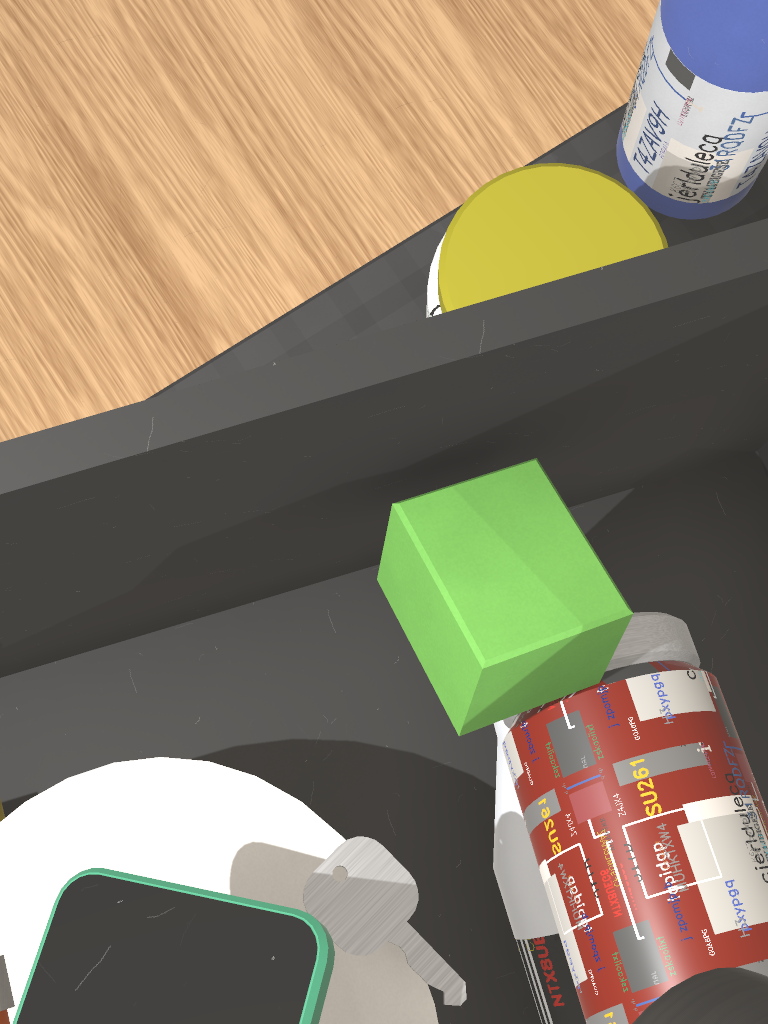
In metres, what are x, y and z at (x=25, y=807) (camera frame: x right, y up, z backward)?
(-0.110, -0.091, -0.441)

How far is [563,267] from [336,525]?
10.1 cm

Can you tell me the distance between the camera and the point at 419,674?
50.9 centimetres

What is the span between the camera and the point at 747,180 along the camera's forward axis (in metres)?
0.524

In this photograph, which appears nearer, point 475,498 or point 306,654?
point 475,498

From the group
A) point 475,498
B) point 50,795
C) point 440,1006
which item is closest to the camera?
point 475,498

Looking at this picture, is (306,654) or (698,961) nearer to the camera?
(698,961)

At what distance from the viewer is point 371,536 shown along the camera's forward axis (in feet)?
1.520

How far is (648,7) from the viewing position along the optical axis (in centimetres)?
147.0

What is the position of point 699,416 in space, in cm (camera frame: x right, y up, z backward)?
(9.5, 2.9, -43.5)

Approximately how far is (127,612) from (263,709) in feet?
0.227

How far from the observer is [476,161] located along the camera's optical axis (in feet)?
4.717

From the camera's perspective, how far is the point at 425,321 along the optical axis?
30.8cm

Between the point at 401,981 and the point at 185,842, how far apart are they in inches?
3.26

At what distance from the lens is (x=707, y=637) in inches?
20.08

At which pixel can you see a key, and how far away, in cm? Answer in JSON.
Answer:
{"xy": [376, 911], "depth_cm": 37.1}

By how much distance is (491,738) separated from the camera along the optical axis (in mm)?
504

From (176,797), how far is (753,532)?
229 millimetres
